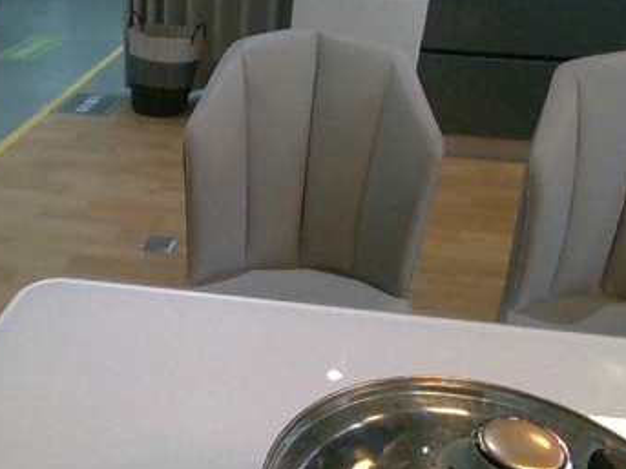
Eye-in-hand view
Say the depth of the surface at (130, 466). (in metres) 0.58
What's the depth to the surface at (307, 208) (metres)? 1.53
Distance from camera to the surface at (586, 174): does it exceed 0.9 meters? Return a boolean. true
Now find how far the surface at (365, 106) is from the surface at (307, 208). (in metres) 0.23
